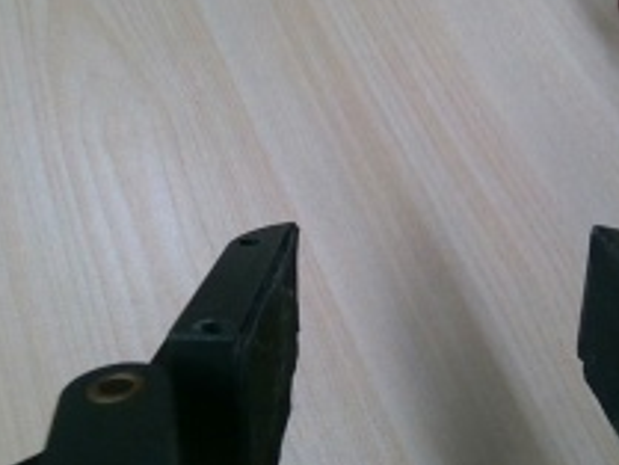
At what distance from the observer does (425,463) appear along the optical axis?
0.144 m

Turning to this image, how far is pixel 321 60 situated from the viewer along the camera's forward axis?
0.176 metres

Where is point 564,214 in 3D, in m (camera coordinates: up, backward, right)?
(0.004, -0.151, 0.062)

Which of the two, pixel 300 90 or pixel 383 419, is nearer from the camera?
pixel 383 419

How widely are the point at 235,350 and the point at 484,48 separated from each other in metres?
0.126

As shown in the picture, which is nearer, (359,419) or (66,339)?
(359,419)

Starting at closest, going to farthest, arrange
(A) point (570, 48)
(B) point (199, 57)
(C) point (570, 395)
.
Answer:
(C) point (570, 395), (A) point (570, 48), (B) point (199, 57)

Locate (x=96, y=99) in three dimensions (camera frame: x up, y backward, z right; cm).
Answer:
(3.8, -18.9, -6.0)

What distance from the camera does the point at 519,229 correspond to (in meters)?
0.152

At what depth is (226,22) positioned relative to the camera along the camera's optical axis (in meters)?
0.186

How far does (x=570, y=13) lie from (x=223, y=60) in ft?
0.312

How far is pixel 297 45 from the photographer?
179 millimetres

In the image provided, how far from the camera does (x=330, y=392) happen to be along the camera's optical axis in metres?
0.153

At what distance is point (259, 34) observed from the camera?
0.599 ft

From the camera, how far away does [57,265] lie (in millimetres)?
178

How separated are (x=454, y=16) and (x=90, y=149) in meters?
0.107

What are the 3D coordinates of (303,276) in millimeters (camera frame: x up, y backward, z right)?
(-11, -162, -1)

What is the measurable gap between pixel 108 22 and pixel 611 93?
5.65 inches

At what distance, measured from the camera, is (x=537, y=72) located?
16.1cm

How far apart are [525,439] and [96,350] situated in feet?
0.351

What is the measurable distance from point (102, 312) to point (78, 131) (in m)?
0.053

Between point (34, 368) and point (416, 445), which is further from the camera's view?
point (34, 368)

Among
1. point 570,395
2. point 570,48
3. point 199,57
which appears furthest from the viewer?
point 199,57
